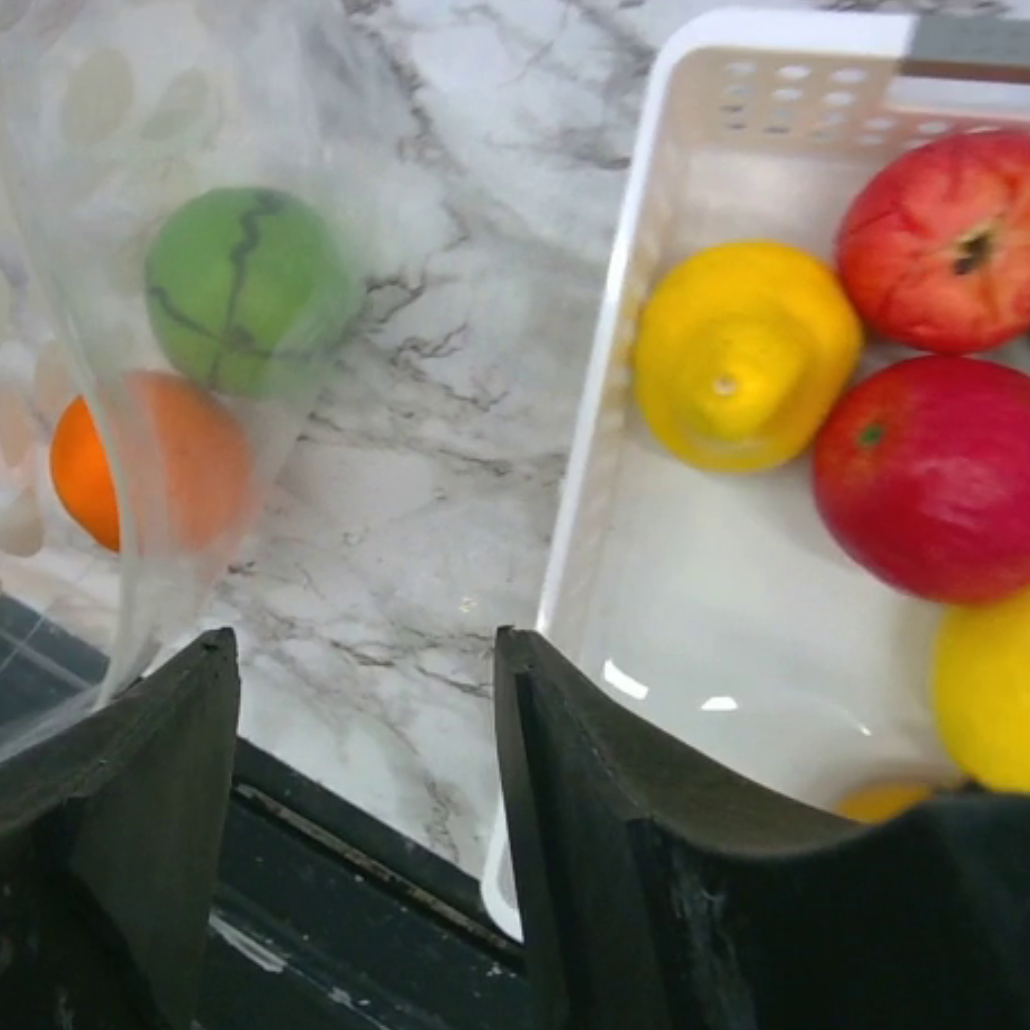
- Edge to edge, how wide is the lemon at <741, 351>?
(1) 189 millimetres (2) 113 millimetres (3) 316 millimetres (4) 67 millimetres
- (4) 67 millimetres
